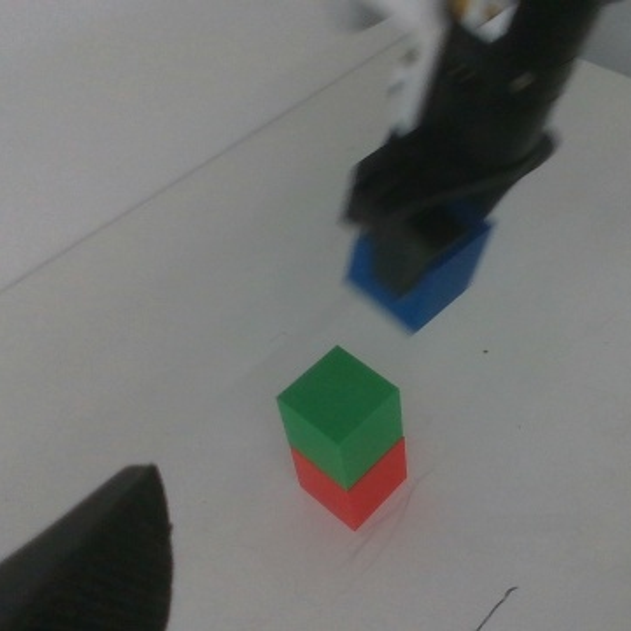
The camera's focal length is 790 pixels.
remaining TCP advance to the green cube?
A) 20.6 cm
B) 29.8 cm
=> B
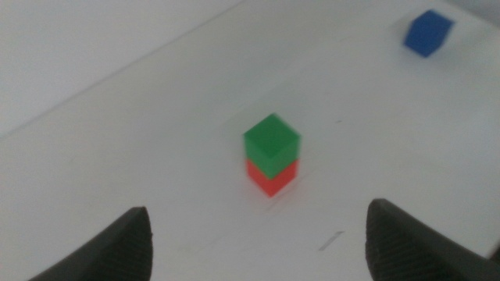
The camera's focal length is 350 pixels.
remaining TCP advance to the green cube?
A) 50.8 cm
B) 29.4 cm
=> B
